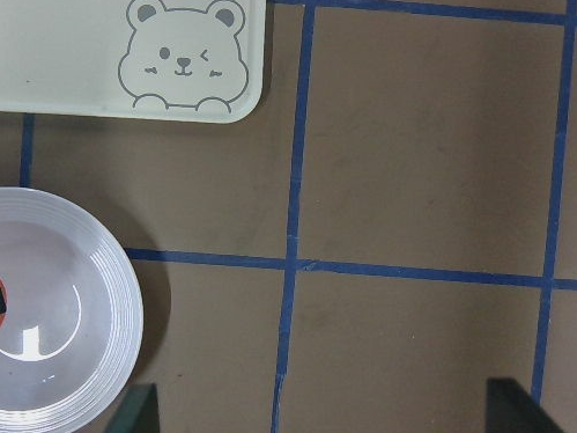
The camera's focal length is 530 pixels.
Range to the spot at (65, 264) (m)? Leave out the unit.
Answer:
0.480
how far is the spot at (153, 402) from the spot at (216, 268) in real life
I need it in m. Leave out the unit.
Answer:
0.352
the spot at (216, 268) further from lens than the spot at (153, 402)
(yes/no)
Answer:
Yes.
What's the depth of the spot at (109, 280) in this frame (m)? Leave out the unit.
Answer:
0.465
